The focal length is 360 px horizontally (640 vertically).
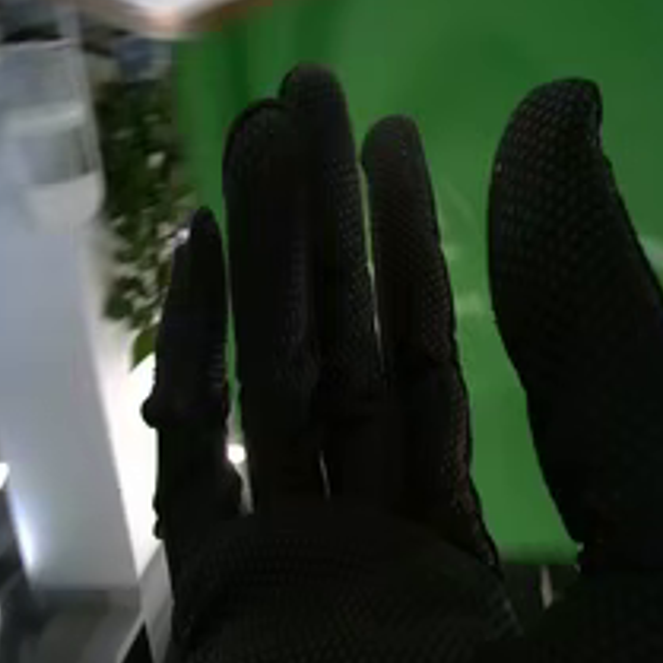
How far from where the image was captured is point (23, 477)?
2.89 meters

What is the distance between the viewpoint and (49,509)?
292.6cm

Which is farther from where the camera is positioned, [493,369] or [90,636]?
[90,636]

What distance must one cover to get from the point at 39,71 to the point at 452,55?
2.44 m

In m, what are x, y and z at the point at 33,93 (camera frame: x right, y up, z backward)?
(-1.843, 0.828, -2.175)

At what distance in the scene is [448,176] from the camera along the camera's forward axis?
1.18 meters

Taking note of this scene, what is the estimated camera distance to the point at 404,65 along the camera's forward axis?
1147 mm

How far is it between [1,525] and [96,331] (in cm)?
232.7

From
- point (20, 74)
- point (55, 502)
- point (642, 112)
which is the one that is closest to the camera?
point (642, 112)

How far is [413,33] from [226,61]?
2.038ft

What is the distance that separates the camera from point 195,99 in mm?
1237

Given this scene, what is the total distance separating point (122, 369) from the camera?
9.507 feet

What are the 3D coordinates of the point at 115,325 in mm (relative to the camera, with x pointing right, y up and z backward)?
(-1736, 29, -2845)

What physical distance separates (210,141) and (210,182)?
8.0 centimetres

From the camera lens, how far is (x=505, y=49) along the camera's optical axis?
107.8 centimetres

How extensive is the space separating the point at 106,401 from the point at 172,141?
4.119 ft

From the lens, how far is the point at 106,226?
2.76 metres

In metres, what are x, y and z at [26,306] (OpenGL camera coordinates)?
(-2.282, 0.107, -2.632)

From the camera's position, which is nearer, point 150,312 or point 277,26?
point 277,26

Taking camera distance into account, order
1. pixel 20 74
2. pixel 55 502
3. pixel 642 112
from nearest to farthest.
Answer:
1. pixel 642 112
2. pixel 20 74
3. pixel 55 502

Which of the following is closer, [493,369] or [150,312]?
[493,369]

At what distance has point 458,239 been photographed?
1.20 meters

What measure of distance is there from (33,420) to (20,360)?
28.8cm
